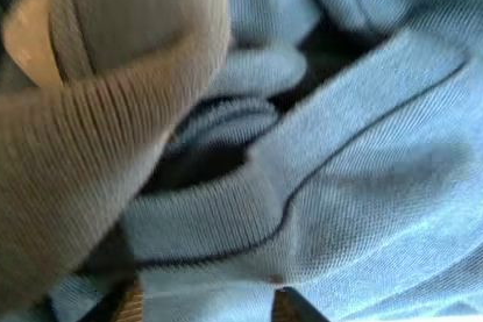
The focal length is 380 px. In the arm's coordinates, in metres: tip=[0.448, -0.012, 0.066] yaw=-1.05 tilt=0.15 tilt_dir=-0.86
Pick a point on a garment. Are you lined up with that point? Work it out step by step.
Garment: pixel (341, 164)
Going straight down, the gripper lands at: (199, 269)
Gap right in the image ≈ 0.046 m
Gap up in the image ≈ 0.023 m
Image right, in the arm's axes = (cos(yaw), sin(yaw)) = (cos(-1.05), sin(-1.05)) = (0.498, -0.867)
Image up, in the arm's axes = (-sin(yaw), cos(yaw)) = (0.867, 0.498)
Move = gap right · image right + gap up · image up = 0.046 · (0.498, -0.867) + 0.023 · (0.867, 0.498) = (0.043, -0.028) m
New position = tip + move = (0.448, -0.012) + (0.043, -0.028) = (0.491, -0.040) m
Distance to move = √(0.043² + (-0.028)²) = 0.051 m
Lined up (within 0.02 m)? 0.051 ≥ 0.02, so no
